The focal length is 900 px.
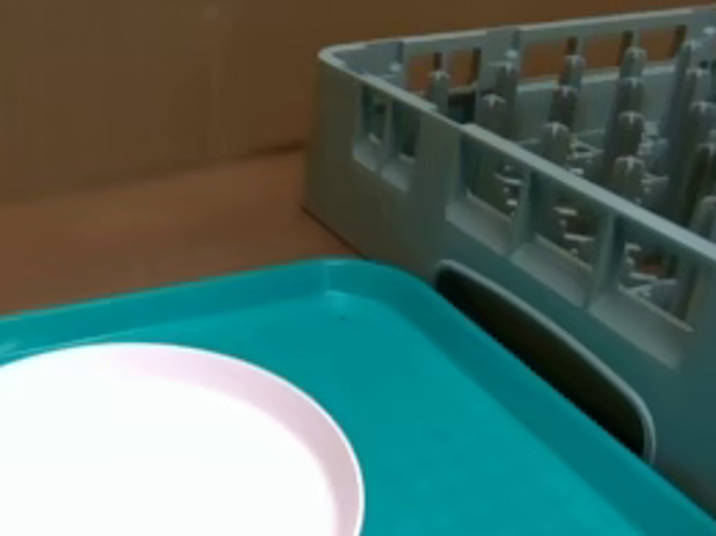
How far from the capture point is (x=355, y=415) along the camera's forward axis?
407 millimetres

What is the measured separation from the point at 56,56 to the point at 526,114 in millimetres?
337

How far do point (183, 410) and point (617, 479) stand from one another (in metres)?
0.180

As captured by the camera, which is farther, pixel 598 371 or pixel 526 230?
pixel 526 230

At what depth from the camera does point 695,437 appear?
36.7 cm

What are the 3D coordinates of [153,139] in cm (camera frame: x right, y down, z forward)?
(-14.8, -9.3, 63.7)

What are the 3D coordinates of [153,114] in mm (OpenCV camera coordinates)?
(-146, -109, 629)

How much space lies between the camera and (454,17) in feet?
2.430

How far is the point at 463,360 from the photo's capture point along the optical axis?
449mm

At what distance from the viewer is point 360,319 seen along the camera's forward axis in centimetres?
48.0

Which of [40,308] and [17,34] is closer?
[40,308]

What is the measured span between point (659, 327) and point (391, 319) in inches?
5.68

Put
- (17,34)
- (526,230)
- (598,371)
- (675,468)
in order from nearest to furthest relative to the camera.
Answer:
(675,468) < (598,371) < (526,230) < (17,34)

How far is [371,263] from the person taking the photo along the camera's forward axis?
1.646 ft

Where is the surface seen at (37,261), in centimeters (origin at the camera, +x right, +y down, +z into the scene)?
(-19.3, -0.4, 51.8)

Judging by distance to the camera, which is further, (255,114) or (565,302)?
(255,114)

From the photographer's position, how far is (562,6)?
0.798m

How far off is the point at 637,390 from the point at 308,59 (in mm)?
388

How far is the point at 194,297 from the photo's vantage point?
46.9 centimetres

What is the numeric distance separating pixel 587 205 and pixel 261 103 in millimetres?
336

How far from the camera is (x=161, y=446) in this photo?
1.213ft

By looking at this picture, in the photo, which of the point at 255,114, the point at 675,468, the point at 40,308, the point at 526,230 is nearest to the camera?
the point at 675,468

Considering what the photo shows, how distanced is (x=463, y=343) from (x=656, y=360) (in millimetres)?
100
